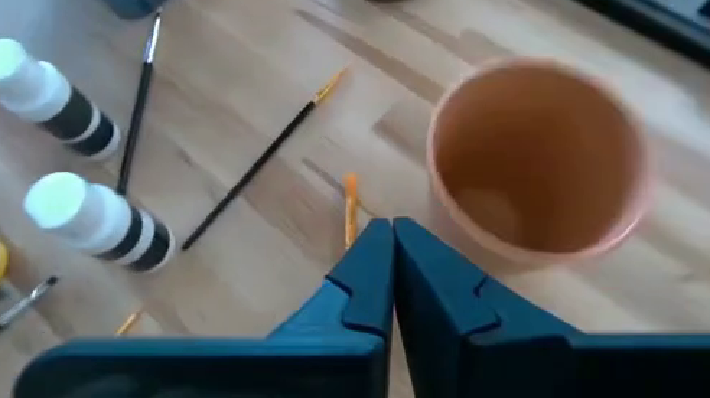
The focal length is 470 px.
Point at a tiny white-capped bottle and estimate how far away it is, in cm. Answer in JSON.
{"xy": [25, 81], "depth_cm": 24.2}
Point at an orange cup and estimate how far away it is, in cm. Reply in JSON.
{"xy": [536, 156], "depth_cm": 24.0}
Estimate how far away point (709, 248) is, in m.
0.279
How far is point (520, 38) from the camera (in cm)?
34.6
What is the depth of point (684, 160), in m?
0.302
